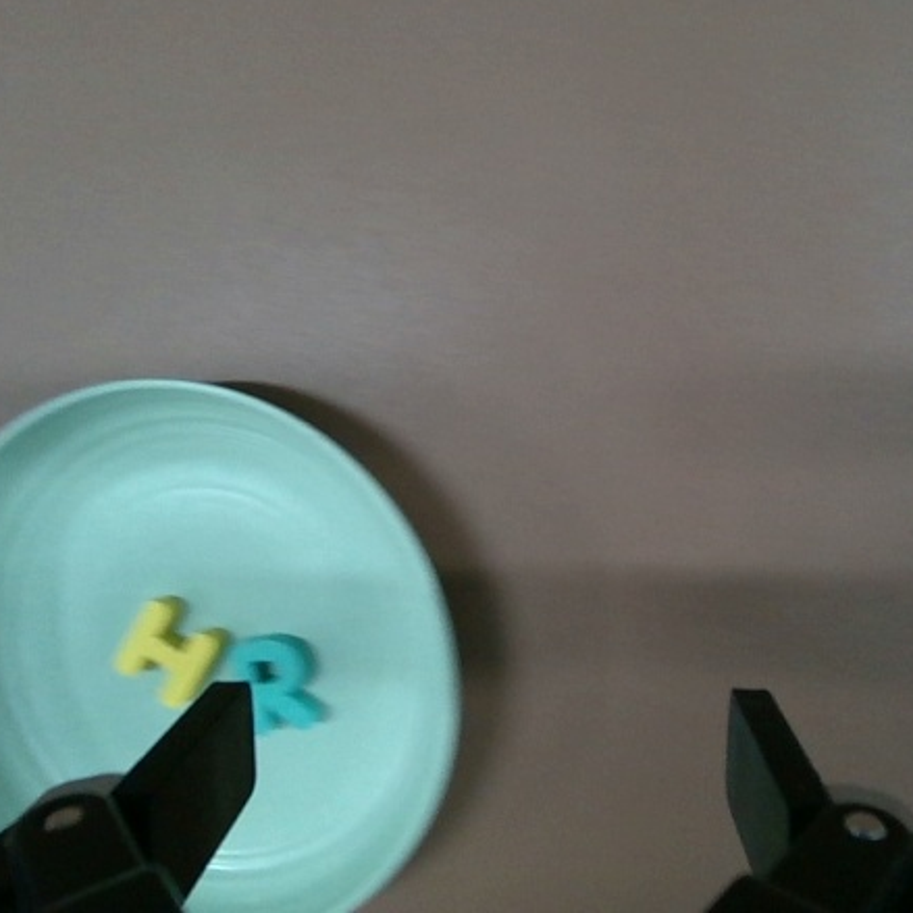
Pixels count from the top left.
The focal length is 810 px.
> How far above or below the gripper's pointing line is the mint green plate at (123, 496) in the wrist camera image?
Up by 0.024 m
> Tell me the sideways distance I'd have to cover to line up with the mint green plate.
Left by 0.143 m
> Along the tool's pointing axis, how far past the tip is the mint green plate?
Approx. 0.131 m
